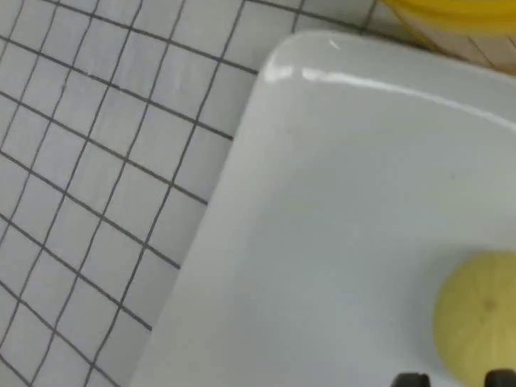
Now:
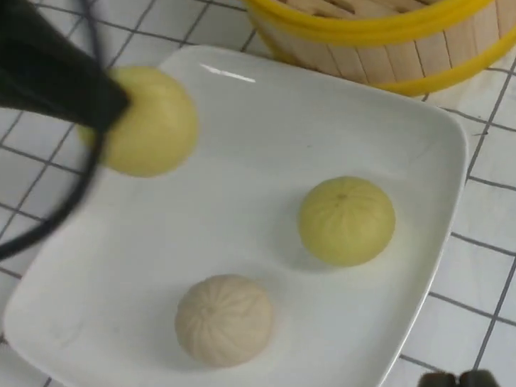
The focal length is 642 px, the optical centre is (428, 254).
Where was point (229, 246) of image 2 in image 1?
[355, 322]
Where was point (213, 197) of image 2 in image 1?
[335, 250]
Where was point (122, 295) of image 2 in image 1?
[246, 372]
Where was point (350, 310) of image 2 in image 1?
out of view
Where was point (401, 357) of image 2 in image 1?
out of view
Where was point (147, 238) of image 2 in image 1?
[267, 301]
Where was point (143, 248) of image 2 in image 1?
[264, 313]
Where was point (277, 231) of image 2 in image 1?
[411, 305]
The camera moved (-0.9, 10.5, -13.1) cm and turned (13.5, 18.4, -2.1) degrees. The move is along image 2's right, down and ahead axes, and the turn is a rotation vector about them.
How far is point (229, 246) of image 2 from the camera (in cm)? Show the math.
Match in image 1: (355, 322)
Lens distortion: small
Corrected for the turn = (355, 322) rotated by (-13.5, -18.4, 2.1) degrees = (112, 491)
Parallax in y = 491 − 246 = 245 px
Pixels from centre = 491 − 254 = 237 px
Depth = (focal length × move down − pixels from centre × move ahead) / parallax = (642 × 10.5 − 237 × (-13.1)) / 245 = (6741 − (-3104.7)) / 245 = 9845.7 / 245 = 40.2 cm
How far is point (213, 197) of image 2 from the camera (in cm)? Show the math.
Match in image 1: (335, 250)
Lens distortion: small
Corrected for the turn = (335, 250) rotated by (-13.5, -18.4, 2.1) degrees = (96, 405)
Parallax in y = 405 − 197 = 208 px
Pixels from centre = 405 − 254 = 151 px
Depth = (focal length × move down − pixels from centre × move ahead) / parallax = (642 × 10.5 − 151 × (-13.1)) / 208 = (6741 − (-1978.1)) / 208 = 8719.1 / 208 = 41.9 cm
